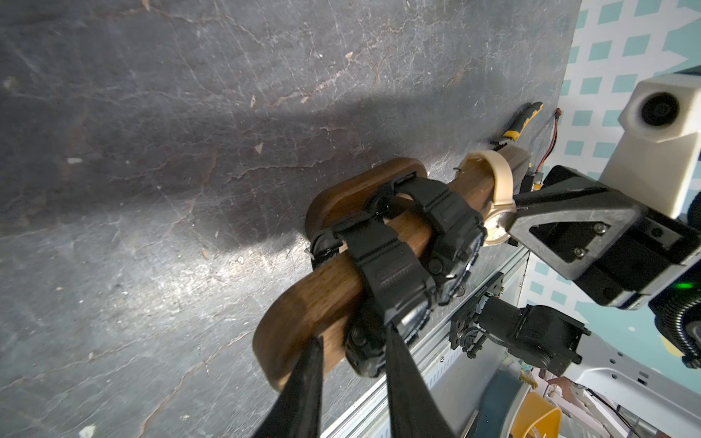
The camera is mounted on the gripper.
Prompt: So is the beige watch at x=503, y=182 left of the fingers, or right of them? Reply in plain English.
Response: The beige watch at x=503, y=182 is positioned to the gripper's right.

